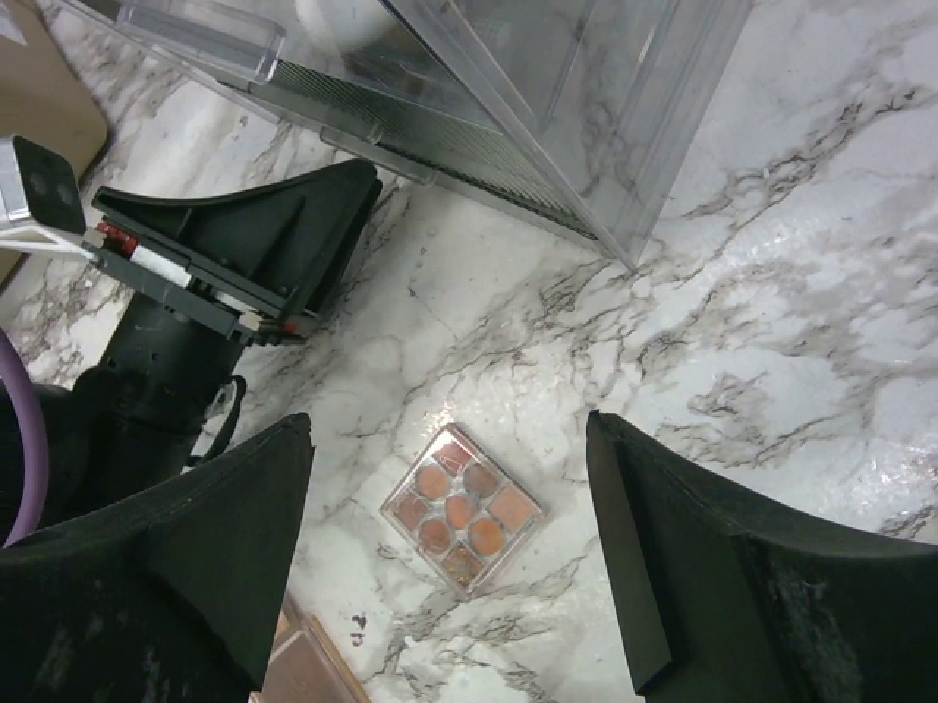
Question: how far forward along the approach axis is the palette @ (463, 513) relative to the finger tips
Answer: 5.3 cm

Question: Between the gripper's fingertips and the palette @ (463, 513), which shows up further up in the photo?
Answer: the gripper's fingertips

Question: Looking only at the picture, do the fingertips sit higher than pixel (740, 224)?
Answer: no

